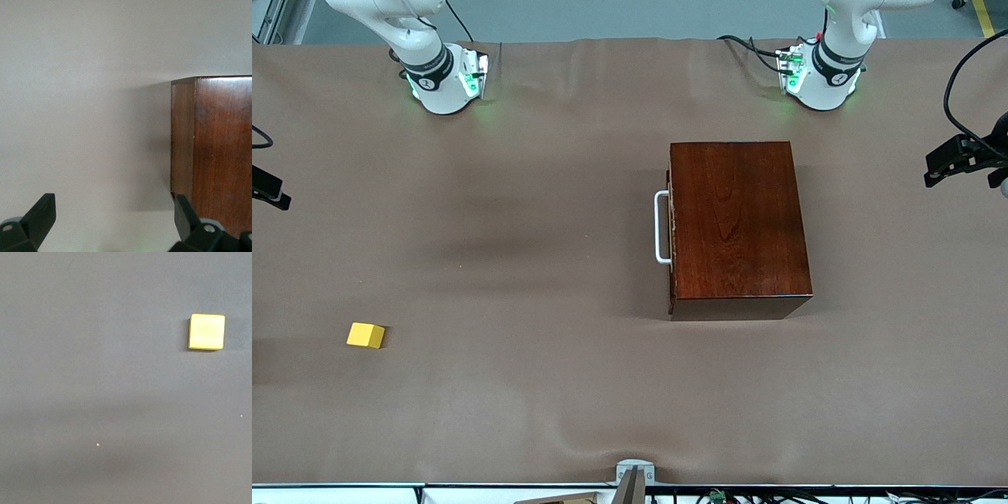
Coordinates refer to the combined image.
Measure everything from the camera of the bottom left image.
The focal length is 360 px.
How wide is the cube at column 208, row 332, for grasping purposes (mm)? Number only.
53
